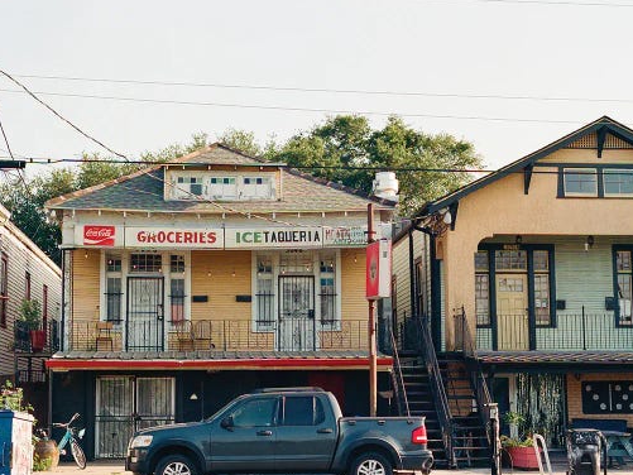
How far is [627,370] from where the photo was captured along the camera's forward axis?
3101 cm

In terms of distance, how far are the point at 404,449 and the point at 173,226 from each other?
11907 millimetres

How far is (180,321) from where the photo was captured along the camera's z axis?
32.5 metres

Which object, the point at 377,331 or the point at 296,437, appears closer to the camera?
the point at 296,437

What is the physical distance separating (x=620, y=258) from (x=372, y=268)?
8991 mm

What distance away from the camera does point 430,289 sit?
3347cm

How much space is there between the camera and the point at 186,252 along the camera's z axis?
3275cm

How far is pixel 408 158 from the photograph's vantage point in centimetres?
5727

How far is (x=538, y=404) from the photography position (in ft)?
106

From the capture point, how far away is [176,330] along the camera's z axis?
32467 mm

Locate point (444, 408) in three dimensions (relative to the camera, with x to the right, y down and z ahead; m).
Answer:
(2.98, 4.00, 28.25)

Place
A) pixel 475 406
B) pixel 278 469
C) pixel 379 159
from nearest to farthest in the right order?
pixel 278 469
pixel 475 406
pixel 379 159

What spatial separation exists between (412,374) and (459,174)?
29.0 metres

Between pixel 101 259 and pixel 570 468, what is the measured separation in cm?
1466

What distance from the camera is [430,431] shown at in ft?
92.2

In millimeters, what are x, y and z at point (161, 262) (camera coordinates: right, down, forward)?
(-4225, 669, 32853)

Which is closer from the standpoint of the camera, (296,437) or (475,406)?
(296,437)

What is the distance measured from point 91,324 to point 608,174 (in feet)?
47.4

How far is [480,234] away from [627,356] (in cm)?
488

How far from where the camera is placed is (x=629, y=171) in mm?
32548

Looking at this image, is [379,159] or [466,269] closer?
[466,269]

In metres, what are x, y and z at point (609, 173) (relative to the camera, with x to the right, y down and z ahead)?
(7.91, -1.72, 32.49)

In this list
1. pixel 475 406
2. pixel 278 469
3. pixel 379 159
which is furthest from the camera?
pixel 379 159
